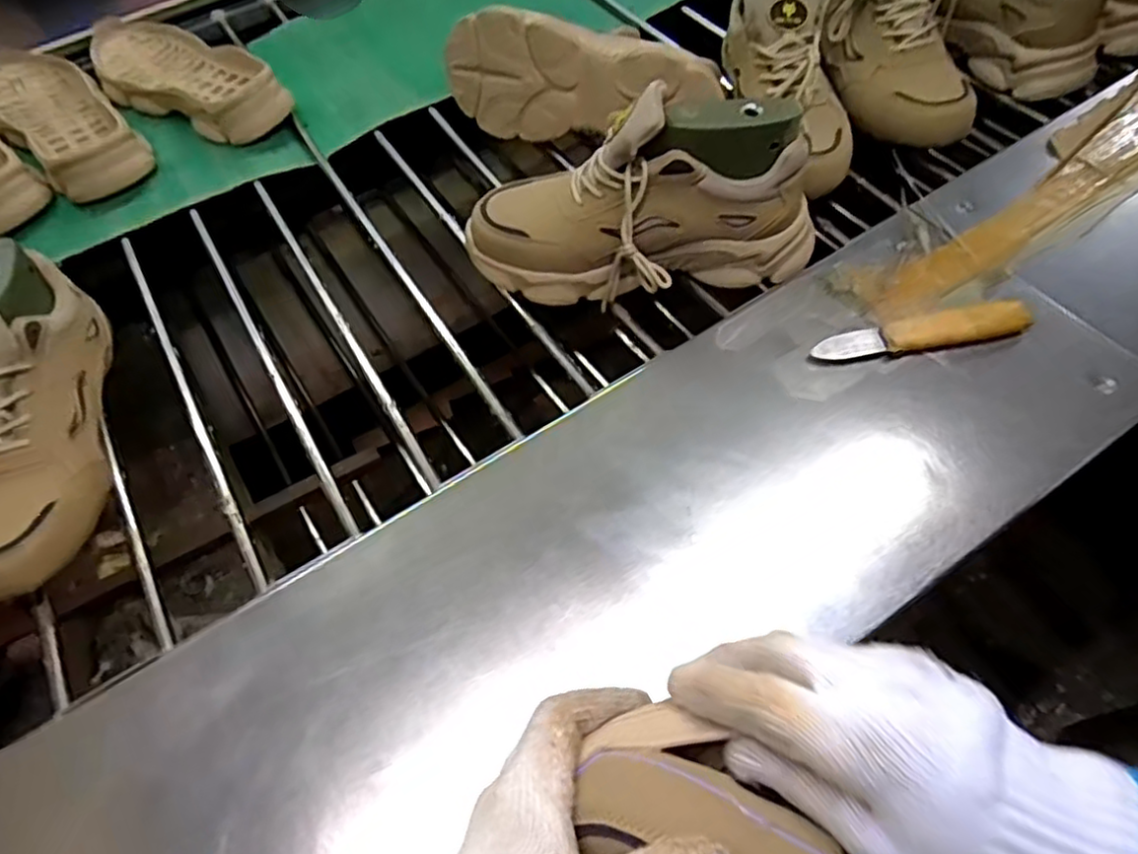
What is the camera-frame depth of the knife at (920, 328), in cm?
49.7
